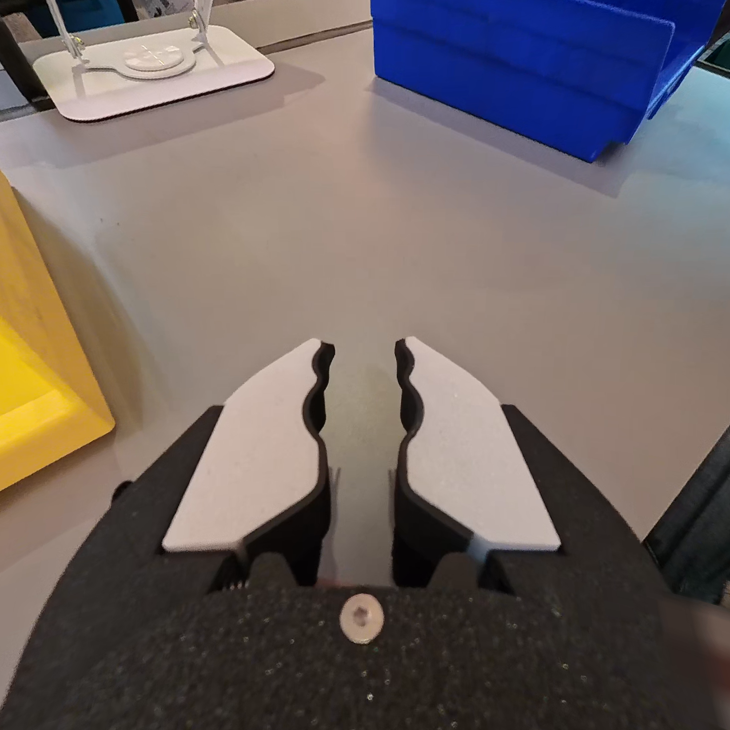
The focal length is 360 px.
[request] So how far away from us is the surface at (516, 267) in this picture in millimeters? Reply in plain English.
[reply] The surface at (516, 267) sits about 265 mm away.
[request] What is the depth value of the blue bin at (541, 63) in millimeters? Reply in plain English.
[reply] Looks like 307 mm.
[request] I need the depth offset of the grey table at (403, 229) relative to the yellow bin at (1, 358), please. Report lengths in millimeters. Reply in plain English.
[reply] Roughly 75 mm farther from the camera.
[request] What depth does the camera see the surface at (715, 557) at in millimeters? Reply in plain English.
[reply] Looks like 257 mm.
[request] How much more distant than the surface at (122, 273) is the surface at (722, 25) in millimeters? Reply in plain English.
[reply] 1200 mm, approximately.
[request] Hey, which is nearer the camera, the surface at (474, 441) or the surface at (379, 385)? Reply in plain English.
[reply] The surface at (474, 441) sits closer.
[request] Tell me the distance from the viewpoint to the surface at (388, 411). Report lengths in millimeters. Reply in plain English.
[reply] The surface at (388, 411) sits about 202 mm away.
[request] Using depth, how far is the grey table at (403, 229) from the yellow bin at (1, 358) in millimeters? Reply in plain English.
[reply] Straight line: 272 mm.
